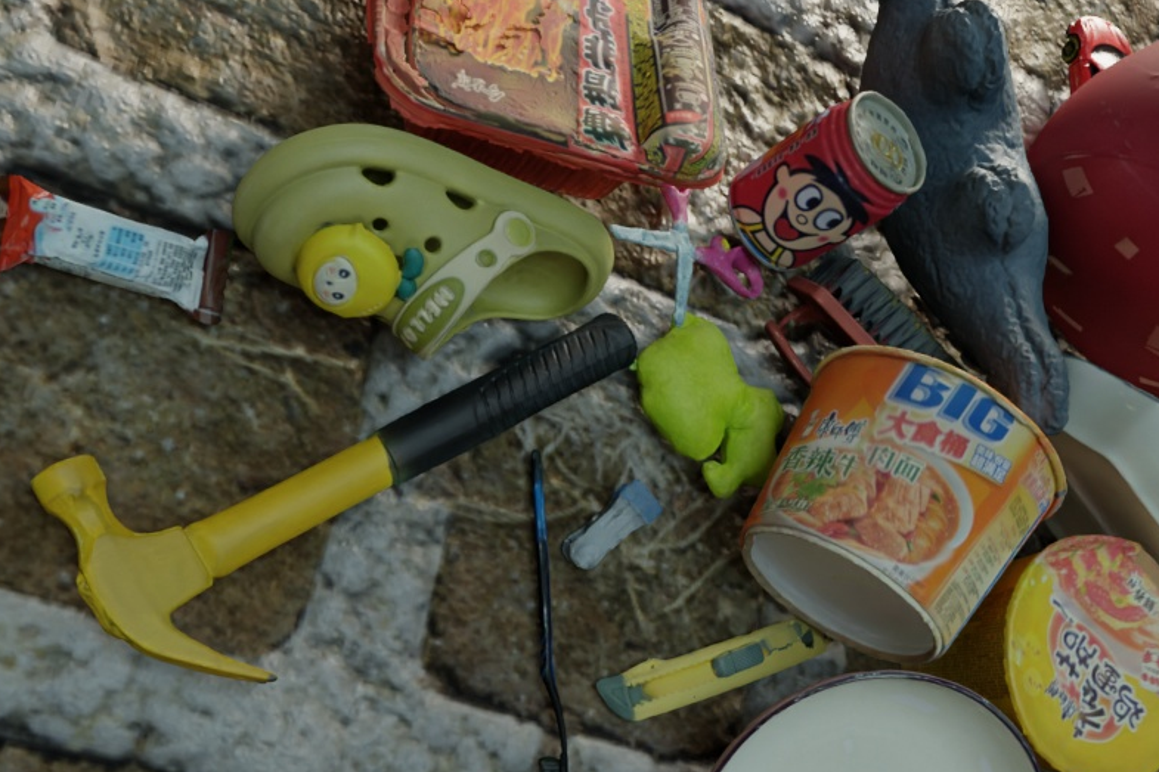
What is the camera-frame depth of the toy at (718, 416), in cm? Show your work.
Edges: (650, 343), (764, 479)
Real size across the line of sight ≈ 9.7 cm
Apparent size = √((764 - 650)² + (479 - 343)²) = 177 px
Focal length ≈ 1350 px
Depth = focal length · real size / apparent size = 1350 · 9.7 / 177 = 74.0 cm
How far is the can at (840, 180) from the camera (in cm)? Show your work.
Edges: (741, 236), (912, 125)
Real size across the line of sight ≈ 11.3 cm
Apparent size = √((912 - 741)² + (236 - 125)²) = 204 px
Depth = focal length · real size / apparent size = 1350 · 11.3 / 204 = 74.8 cm
